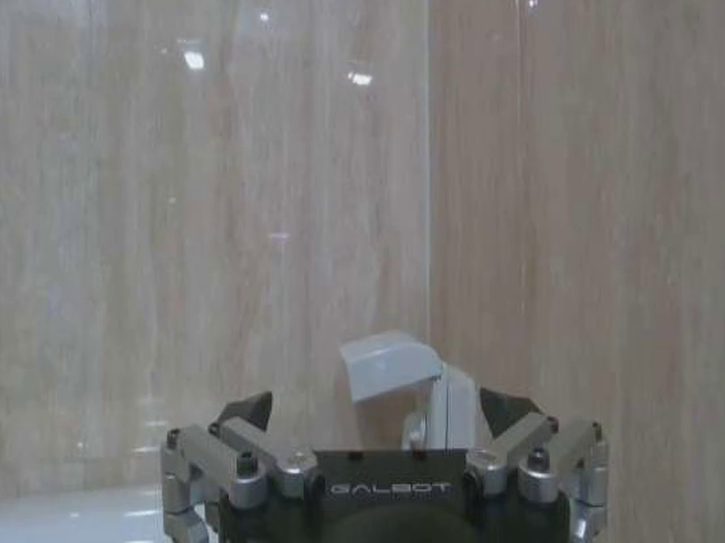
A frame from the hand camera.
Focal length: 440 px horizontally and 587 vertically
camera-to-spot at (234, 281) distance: 57 cm
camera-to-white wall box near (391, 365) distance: 47 cm
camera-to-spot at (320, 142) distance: 60 cm
